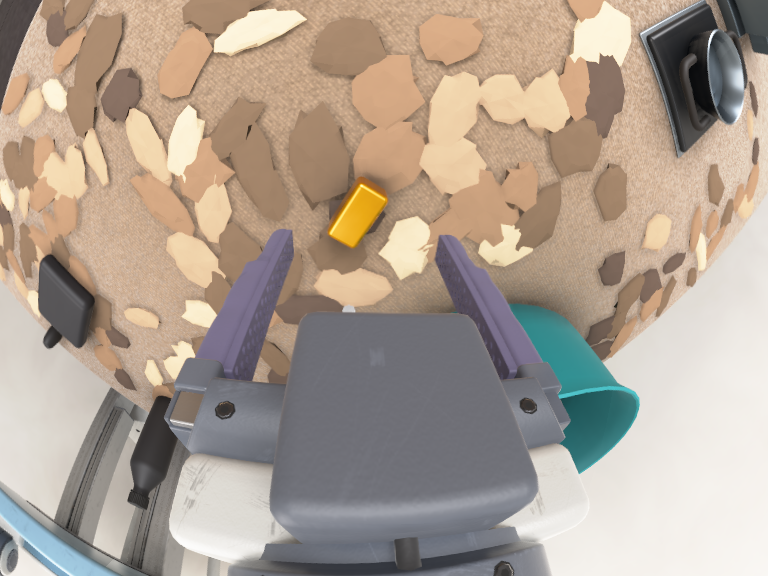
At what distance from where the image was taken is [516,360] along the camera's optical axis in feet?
0.284

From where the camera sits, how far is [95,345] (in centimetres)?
29.7

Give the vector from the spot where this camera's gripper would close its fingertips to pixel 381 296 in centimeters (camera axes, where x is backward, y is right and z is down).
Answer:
(-11.1, 0.8, 3.2)

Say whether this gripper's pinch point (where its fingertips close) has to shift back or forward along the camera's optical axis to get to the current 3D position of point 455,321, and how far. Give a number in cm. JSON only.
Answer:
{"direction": "back", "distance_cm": 11.6}

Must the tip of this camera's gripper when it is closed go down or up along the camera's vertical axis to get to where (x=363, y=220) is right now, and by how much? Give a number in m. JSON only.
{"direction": "up", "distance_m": 0.024}

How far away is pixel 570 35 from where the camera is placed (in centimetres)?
15.0

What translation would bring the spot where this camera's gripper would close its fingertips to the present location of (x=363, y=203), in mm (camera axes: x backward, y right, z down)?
(-37, -4, -34)

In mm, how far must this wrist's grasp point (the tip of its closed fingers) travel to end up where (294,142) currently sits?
102

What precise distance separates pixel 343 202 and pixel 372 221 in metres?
0.026

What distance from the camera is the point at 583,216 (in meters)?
0.245

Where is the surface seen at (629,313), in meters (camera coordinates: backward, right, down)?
(-0.331, 0.352, 0.037)

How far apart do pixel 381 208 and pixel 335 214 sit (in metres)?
0.036

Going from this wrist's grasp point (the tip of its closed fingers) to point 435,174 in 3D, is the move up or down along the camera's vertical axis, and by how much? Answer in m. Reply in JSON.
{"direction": "up", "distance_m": 0.062}

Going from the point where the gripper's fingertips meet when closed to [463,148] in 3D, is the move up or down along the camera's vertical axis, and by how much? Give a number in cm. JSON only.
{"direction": "up", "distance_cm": 8.1}

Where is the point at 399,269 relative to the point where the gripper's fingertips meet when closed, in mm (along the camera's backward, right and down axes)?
(-96, 24, 8)

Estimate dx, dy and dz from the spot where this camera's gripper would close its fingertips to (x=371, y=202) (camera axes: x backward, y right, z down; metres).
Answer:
(-0.037, 0.002, -0.035)

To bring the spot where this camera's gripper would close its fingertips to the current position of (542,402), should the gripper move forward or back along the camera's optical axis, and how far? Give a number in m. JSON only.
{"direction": "back", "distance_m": 0.105}

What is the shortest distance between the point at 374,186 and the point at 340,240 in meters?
0.047

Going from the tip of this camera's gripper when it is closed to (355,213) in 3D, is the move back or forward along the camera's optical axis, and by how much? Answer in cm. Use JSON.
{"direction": "forward", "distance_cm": 4.0}

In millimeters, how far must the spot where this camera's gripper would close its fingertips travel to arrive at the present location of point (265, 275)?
66
